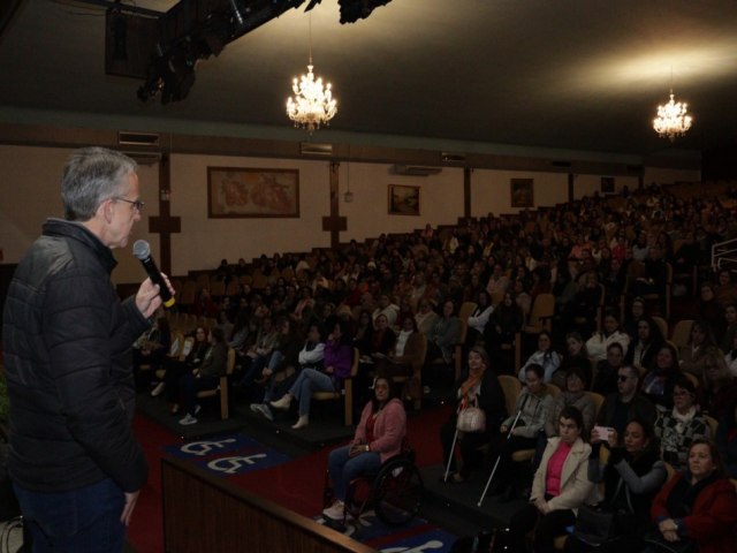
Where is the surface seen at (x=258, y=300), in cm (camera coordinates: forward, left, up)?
(1003, 161, -35)

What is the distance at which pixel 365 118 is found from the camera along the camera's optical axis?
14.2 metres

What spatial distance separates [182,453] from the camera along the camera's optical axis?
6.52 m

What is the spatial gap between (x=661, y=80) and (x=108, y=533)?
1203 cm

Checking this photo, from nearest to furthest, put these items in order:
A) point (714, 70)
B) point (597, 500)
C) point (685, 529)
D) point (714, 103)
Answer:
point (685, 529) → point (597, 500) → point (714, 70) → point (714, 103)

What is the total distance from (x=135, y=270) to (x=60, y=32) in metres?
6.79

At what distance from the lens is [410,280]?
11.0 meters

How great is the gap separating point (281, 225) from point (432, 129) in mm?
4141

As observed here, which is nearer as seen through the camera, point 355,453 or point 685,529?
point 685,529

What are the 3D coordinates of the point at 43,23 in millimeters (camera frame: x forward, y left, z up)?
(7562, 3591, 2790)

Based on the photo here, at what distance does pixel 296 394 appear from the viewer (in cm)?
702

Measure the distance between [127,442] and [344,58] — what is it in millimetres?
8653

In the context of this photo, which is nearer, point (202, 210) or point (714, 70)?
point (714, 70)

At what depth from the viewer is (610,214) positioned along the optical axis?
575 inches

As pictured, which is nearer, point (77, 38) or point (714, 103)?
point (77, 38)

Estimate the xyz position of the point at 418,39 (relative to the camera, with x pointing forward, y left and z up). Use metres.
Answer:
(8.60, -0.63, 2.97)

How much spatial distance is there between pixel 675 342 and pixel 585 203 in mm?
11806

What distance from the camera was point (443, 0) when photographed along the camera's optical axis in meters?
7.17

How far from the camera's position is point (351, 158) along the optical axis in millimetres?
16203

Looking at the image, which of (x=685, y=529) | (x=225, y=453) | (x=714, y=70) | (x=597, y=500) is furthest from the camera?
(x=714, y=70)

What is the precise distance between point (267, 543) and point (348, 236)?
46.3 ft

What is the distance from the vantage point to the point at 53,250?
1403 millimetres

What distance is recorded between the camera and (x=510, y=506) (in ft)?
15.5
